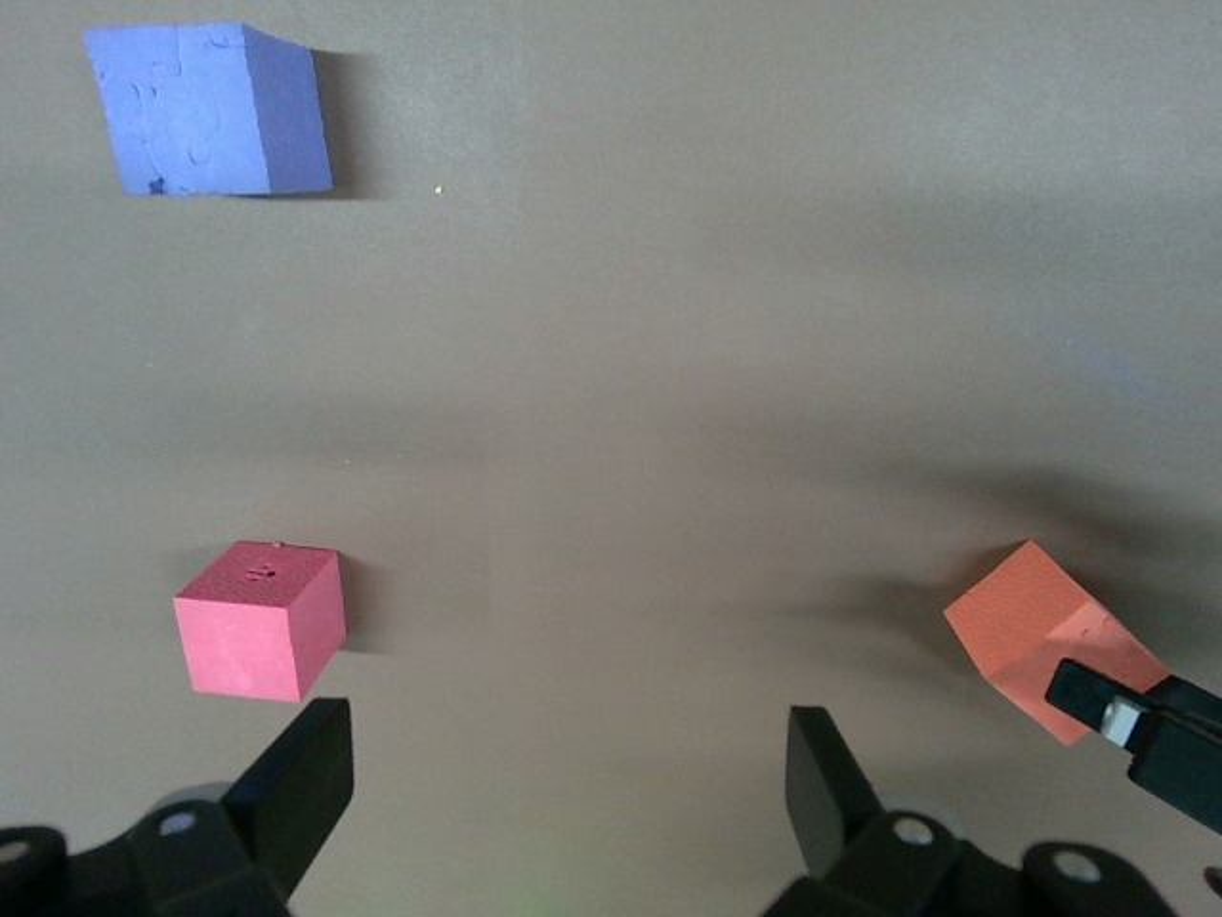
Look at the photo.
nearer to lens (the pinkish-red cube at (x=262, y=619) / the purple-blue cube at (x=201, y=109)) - The purple-blue cube
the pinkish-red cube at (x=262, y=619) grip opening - 8.7 cm
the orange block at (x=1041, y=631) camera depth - 33.9 cm
